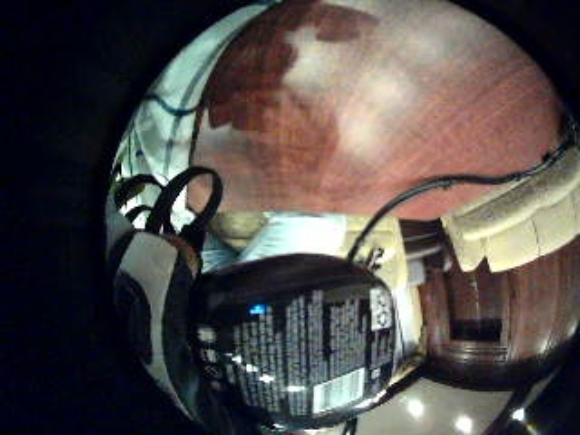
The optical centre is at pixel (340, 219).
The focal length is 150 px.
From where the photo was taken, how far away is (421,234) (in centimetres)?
114.4

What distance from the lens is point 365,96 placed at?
0.05 m

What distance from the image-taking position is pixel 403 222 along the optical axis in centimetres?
122.4

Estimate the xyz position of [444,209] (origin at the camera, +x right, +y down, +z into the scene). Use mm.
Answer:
(155, -15, 184)

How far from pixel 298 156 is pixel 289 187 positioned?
34 millimetres

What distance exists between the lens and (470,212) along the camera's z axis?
0.65 meters

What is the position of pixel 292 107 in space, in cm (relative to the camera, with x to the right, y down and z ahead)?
(-2.1, -5.0, 5.1)

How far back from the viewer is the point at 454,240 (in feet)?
2.44

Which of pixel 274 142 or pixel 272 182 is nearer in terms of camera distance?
pixel 274 142

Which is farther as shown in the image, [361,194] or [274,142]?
[361,194]

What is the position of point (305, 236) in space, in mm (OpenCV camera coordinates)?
(-65, 32, 274)

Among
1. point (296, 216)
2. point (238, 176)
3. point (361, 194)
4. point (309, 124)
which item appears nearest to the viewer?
point (309, 124)

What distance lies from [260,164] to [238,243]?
0.40 m

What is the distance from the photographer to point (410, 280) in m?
1.13

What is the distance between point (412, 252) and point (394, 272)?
45.7 cm

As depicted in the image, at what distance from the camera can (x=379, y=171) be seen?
10.2 centimetres

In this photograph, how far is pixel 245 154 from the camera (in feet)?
0.23

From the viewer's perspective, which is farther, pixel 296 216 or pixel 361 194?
pixel 296 216

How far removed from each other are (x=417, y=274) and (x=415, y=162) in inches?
51.93

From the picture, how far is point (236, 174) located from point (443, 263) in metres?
1.39

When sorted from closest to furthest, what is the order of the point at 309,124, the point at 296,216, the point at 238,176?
the point at 309,124, the point at 238,176, the point at 296,216

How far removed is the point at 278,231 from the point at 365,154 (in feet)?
0.79

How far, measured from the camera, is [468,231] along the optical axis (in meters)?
0.65
